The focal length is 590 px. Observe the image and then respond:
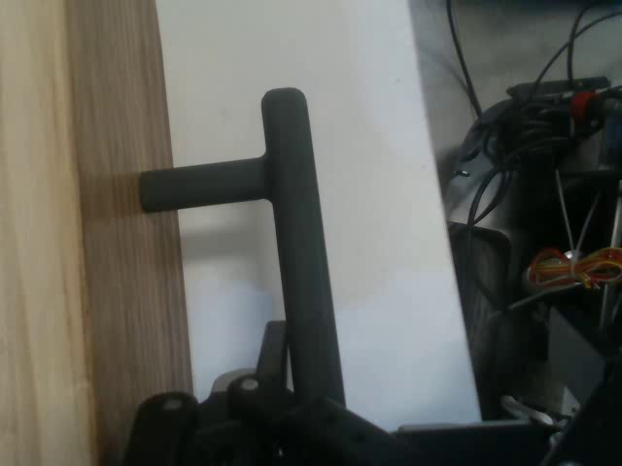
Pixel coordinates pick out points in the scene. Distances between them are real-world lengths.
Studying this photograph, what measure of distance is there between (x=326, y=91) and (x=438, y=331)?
0.115 meters

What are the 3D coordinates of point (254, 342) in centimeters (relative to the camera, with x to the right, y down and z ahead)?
(-2.4, 4.6, 24.6)

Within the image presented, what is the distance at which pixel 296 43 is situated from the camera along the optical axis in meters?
0.264

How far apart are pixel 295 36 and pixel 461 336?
0.492 feet

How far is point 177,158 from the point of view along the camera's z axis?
0.846 ft

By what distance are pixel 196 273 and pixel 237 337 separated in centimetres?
3.2

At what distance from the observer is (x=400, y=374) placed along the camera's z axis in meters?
0.244

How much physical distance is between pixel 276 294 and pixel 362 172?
65 mm

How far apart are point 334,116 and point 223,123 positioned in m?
0.049

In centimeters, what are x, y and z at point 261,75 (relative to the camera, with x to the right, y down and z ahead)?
(-2.2, -7.0, 26.2)

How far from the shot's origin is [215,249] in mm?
252

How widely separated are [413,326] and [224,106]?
0.126 meters

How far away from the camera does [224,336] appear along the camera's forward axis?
24.7 cm

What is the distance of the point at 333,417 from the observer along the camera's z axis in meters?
0.107

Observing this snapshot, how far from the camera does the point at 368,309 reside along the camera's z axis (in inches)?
9.76

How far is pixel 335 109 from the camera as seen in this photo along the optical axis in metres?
0.260

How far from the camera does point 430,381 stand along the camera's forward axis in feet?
0.797

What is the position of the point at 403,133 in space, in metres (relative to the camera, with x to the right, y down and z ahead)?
(0.040, -0.044, 0.258)
